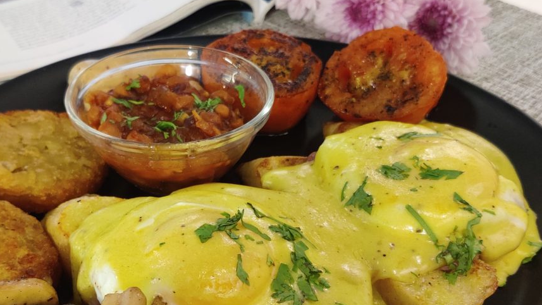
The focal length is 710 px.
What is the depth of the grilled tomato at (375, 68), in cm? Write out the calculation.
Edge pixels: (321, 75), (447, 74)
Physical span ≈ 5.8 cm
Apparent span = √((447 - 321)² + (75 - 74)²) = 126 px
Distance = focal length · physical span / apparent span = 710 · 5.8 / 126 = 32.7 cm
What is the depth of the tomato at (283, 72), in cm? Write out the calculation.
Edge pixels: (227, 34), (287, 131)
Physical span ≈ 5.2 cm
Apparent span = √((287 - 227)² + (131 - 34)²) = 114 px
Distance = focal length · physical span / apparent span = 710 · 5.2 / 114 = 32.4 cm
